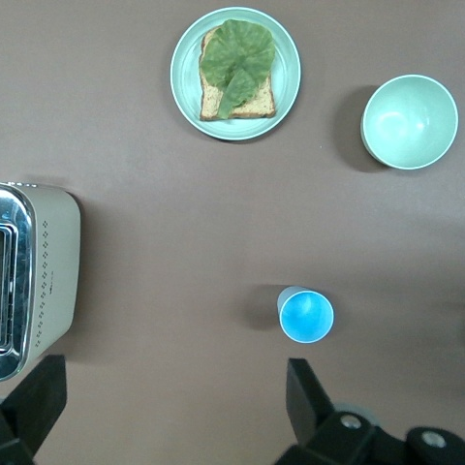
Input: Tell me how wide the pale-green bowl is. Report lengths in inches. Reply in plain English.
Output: I'd put it at 5.3 inches.
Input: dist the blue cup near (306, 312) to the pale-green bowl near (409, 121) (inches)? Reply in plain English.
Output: They're about 13.3 inches apart.
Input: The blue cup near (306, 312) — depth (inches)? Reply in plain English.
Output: The camera is 23.6 inches from the blue cup near (306, 312).
